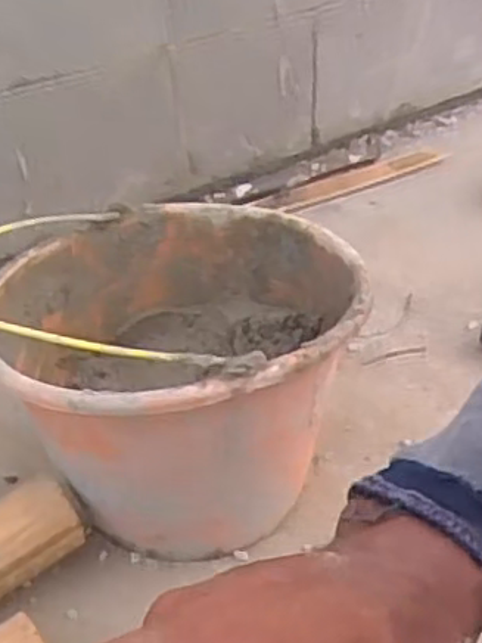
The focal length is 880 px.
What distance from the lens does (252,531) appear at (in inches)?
29.13

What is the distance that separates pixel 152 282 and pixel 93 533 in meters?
0.245

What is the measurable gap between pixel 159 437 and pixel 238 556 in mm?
170

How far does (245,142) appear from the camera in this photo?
136.5cm

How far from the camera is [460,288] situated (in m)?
1.113

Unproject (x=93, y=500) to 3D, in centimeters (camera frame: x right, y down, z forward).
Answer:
(-12.4, 15.1, 72.5)

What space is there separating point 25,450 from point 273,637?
2.352 feet

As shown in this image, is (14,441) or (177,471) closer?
(177,471)

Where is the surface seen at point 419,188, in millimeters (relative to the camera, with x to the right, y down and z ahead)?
(264, -192, 1358)

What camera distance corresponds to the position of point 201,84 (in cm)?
127.7

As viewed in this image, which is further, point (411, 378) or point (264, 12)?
point (264, 12)

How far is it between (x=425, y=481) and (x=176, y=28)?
1022mm

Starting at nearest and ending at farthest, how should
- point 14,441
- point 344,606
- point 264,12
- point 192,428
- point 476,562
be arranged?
point 344,606 → point 476,562 → point 192,428 → point 14,441 → point 264,12

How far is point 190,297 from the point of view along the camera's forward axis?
87.0 cm

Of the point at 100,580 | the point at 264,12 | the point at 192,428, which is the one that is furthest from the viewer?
the point at 264,12

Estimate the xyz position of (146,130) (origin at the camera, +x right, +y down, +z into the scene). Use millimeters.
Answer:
(-130, -255, 1243)

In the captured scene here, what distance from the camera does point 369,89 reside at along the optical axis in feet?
4.914

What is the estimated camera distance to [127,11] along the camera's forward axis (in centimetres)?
114.1

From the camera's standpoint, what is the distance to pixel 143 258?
0.839m

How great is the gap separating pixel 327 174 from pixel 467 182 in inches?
8.25

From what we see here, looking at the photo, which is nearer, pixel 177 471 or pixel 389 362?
pixel 177 471

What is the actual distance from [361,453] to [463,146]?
786 mm

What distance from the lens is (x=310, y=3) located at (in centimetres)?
135.4
